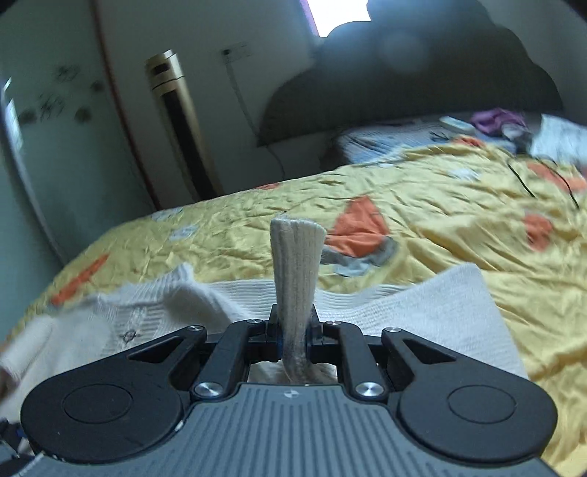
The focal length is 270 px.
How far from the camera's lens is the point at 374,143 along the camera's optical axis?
2.803 ft

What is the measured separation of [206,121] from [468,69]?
1502mm

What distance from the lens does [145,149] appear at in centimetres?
143.2

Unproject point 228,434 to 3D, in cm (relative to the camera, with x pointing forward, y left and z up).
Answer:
(4.2, 1.2, -3.6)

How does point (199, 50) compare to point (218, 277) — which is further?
point (199, 50)

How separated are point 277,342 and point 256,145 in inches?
55.37

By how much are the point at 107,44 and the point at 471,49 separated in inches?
84.56

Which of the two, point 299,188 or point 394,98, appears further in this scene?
point 394,98

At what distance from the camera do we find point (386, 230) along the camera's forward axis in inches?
13.98

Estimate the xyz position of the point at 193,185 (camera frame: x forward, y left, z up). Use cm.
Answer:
(102.0, 37.7, 23.7)

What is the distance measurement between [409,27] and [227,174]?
1.303 metres

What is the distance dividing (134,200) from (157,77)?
2.703ft

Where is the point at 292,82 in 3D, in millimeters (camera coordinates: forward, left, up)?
(1195, -18, 816)

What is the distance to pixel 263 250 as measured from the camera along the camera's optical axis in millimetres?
398

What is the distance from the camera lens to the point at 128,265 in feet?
1.611

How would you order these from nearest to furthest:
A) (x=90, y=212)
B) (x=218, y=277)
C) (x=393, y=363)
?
(x=393, y=363), (x=218, y=277), (x=90, y=212)

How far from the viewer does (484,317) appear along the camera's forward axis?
0.597ft

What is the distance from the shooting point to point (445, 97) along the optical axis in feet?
3.762

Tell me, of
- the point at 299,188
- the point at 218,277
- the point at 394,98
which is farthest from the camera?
the point at 394,98

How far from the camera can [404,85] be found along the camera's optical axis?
114.9cm

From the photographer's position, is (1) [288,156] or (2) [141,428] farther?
(1) [288,156]

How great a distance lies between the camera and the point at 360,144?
36.89 inches

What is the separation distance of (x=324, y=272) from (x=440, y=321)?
5.77 inches
